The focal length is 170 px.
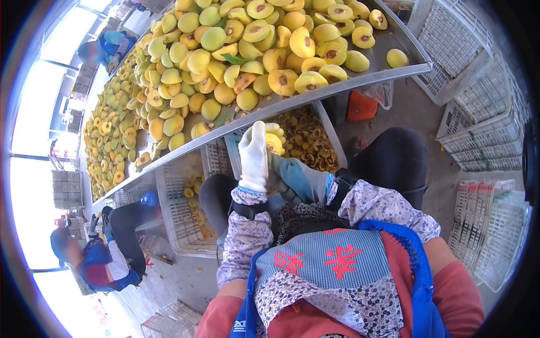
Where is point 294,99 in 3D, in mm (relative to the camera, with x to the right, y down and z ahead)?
(43, -125, 329)

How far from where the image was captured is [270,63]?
35.3 centimetres

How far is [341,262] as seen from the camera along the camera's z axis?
184mm

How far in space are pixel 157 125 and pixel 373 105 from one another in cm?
72.7

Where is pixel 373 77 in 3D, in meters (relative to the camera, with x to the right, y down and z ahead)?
(0.209, -0.175, 0.282)

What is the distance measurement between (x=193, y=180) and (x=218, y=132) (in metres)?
0.572

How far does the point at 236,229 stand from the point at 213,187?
13.1 cm

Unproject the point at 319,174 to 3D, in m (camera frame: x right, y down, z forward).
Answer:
(0.083, 0.022, 0.301)

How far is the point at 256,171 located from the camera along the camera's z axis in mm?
326

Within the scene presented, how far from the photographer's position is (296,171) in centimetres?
31.0

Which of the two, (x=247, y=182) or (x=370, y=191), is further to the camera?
(x=247, y=182)

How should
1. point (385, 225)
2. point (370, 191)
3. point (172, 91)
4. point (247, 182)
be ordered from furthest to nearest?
point (172, 91) > point (247, 182) > point (370, 191) > point (385, 225)

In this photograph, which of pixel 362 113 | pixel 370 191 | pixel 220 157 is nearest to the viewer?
pixel 370 191

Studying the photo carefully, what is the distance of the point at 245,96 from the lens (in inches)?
15.73

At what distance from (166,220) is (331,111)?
86.1 cm

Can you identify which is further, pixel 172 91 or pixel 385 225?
pixel 172 91

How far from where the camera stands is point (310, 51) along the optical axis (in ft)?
1.053

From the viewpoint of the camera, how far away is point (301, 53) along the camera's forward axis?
1.026ft

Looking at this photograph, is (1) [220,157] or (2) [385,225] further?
(1) [220,157]

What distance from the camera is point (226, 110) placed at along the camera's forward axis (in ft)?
1.442

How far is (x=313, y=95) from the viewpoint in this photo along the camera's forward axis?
0.317 meters

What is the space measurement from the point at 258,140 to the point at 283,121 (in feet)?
1.306

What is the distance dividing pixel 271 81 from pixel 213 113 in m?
0.187
